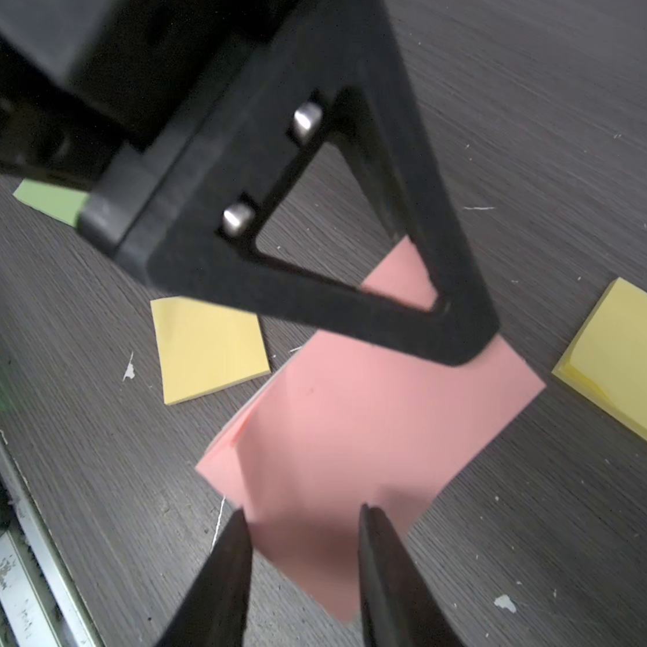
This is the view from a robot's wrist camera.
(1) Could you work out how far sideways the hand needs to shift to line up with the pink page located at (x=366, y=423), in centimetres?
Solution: right by 1.2 cm
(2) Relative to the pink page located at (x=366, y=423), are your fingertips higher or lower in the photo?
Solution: lower
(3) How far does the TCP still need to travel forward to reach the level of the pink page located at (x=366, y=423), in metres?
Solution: 0.012 m
